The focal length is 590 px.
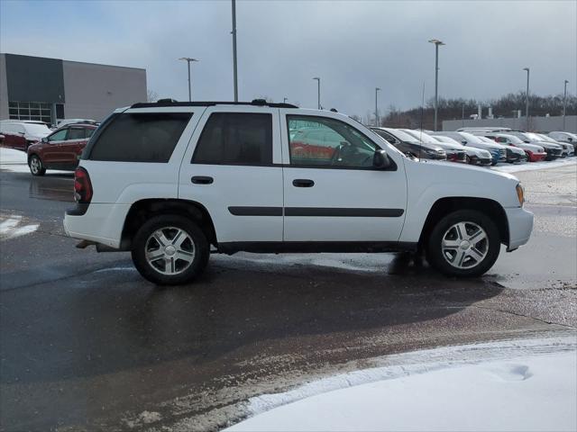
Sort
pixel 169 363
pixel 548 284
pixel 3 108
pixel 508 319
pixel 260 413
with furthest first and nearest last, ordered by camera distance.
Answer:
pixel 3 108 → pixel 548 284 → pixel 508 319 → pixel 169 363 → pixel 260 413

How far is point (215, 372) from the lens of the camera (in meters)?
4.18

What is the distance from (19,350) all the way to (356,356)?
2652mm

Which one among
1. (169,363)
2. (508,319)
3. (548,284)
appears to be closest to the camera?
(169,363)

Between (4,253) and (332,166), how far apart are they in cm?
490

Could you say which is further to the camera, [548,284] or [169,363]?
[548,284]

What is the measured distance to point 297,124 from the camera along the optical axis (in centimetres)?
622

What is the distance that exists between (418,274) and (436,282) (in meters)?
0.35

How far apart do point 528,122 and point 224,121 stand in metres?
73.8

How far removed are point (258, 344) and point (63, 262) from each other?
393cm

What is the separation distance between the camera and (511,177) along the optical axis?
6559 mm

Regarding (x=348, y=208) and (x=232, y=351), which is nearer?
(x=232, y=351)

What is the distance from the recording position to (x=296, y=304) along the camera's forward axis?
5.70m

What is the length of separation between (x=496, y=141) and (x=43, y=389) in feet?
106

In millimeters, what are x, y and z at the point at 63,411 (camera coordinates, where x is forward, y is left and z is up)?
(3639, 1399, -1219)

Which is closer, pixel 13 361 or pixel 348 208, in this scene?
pixel 13 361

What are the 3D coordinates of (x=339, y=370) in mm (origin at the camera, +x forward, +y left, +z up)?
(4137, -360, -1093)

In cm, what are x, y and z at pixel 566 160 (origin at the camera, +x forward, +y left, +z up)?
(3444, -1637, 326)

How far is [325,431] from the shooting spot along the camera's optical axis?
10.5 ft

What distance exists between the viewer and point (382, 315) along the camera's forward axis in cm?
535

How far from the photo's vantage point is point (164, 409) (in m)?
3.62

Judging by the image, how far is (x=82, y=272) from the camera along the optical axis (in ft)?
23.2

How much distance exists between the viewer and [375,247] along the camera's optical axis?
627 centimetres
